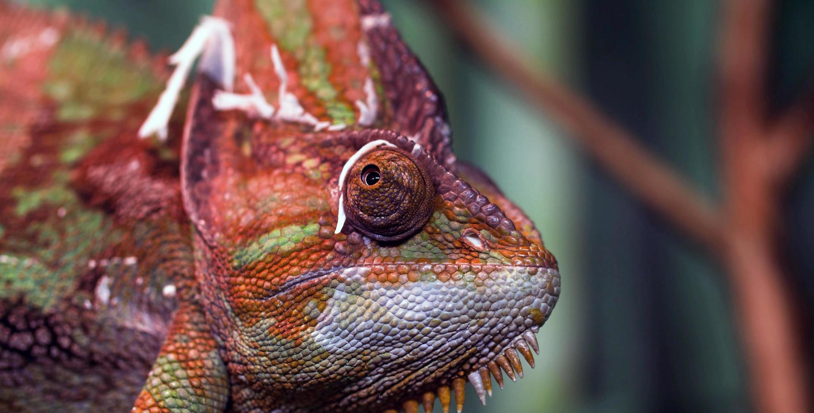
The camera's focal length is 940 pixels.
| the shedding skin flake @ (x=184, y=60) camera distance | 11.5 cm |
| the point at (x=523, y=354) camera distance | 9.9 cm |
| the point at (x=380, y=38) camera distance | 11.3 cm |
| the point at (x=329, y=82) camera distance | 11.0 cm |
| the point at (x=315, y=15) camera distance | 11.4 cm |
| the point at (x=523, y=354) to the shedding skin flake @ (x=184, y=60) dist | 5.4 cm |
